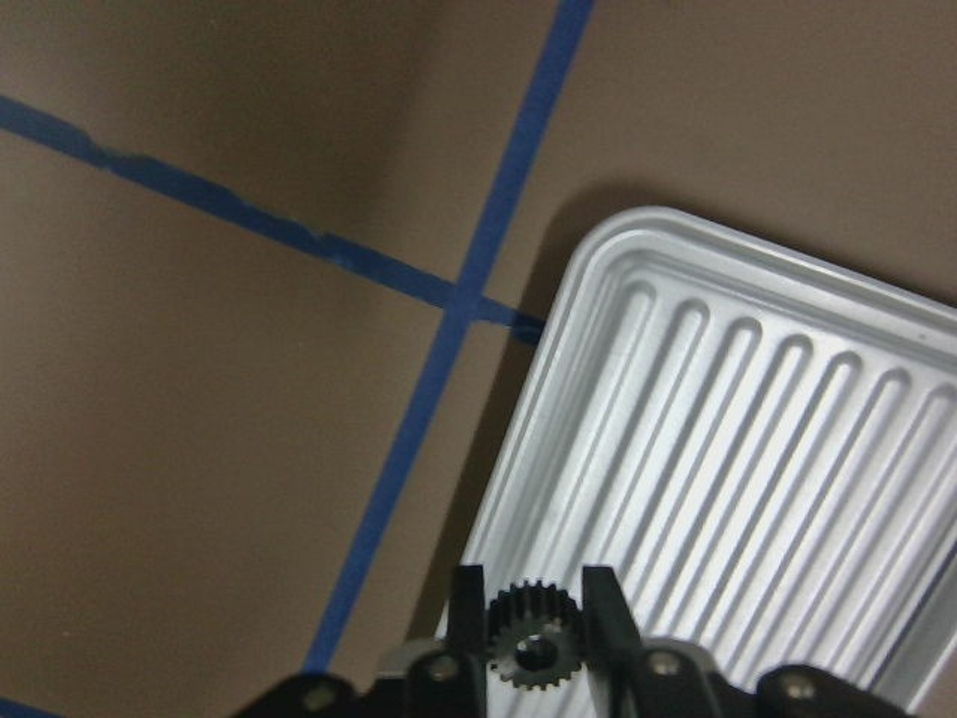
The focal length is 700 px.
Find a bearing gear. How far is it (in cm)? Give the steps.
Location: (533, 620)
Edge pixels: (489, 637), (580, 633)
Span in pixels = √((580 - 489)² + (637 - 633)²) = 91 px
True span ≈ 1.7 cm
Distance from the camera = focal length · true span / span in pixels = 700 · 1.7 / 91 = 13.1 cm
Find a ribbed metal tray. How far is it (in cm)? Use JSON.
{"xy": [733, 434], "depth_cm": 25.8}
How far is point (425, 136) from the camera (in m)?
0.225
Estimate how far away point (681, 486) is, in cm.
26.4
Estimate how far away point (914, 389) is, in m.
0.253
